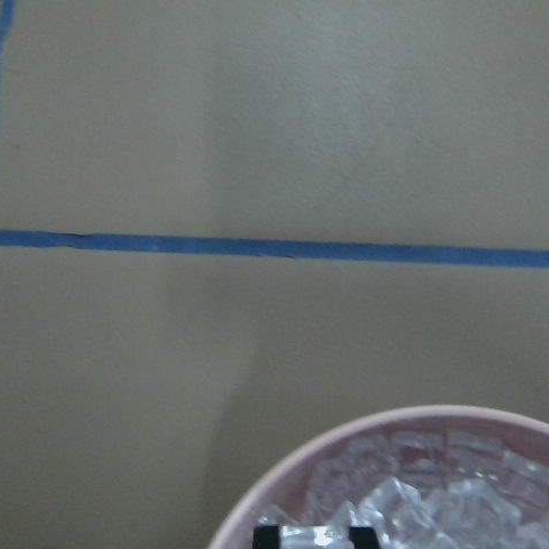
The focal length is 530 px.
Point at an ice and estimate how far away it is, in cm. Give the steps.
Position in the image: (527, 479)
Opposite edges: (516, 503), (533, 462)
Span in the image = sqrt((533 - 516)^2 + (503 - 462)^2) = 44 px
Physical span ≈ 1.9 cm
Depth = focal length * physical span / span in the image = 530 * 1.9 / 44 = 22.9 cm
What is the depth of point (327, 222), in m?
0.309
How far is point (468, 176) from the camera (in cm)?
30.6
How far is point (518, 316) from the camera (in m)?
0.291
